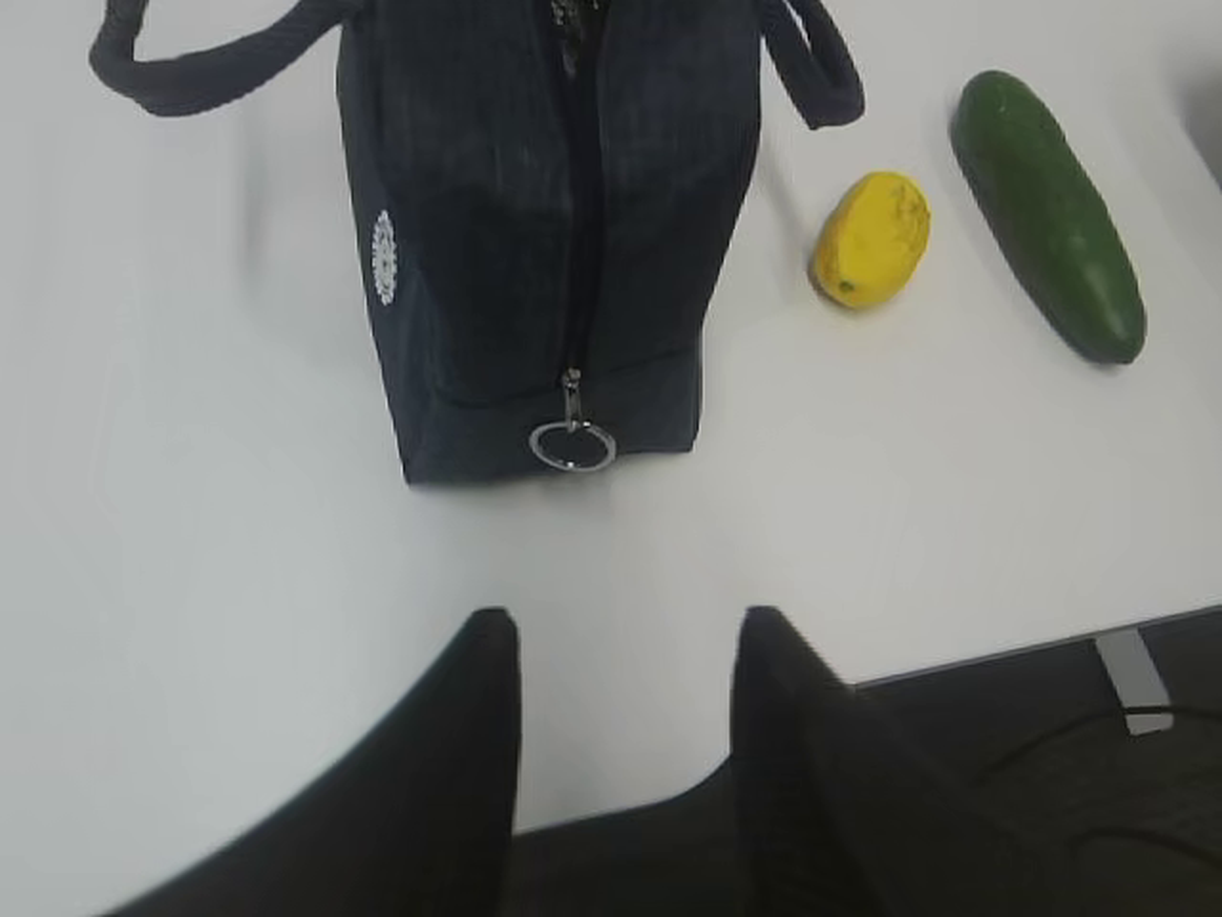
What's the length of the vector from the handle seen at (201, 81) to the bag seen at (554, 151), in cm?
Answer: 11.5
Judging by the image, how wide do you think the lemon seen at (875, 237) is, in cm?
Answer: 4.8
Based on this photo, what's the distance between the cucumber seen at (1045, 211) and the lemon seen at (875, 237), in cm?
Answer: 10.0
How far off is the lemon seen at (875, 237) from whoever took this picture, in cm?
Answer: 46.0
